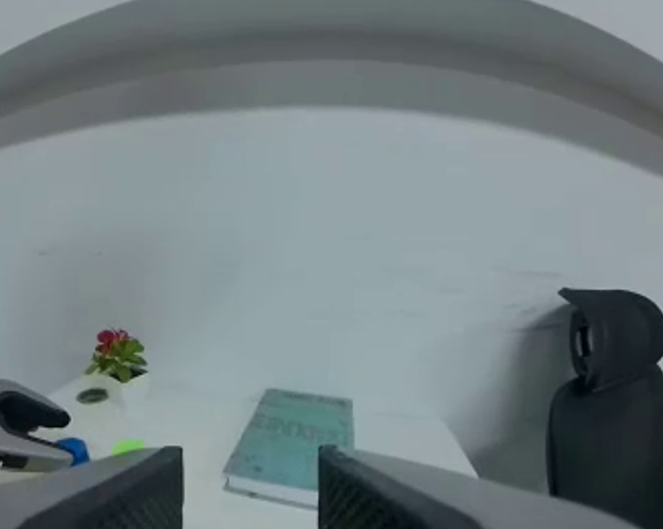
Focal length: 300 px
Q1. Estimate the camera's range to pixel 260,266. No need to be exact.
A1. 55 cm from the camera.

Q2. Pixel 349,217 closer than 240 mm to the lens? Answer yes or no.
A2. no

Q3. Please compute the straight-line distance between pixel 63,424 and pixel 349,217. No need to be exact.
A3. That's roughly 53 cm.

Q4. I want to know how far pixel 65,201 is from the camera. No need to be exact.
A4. Maybe 52 cm.

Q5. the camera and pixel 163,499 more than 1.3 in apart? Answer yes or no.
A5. yes

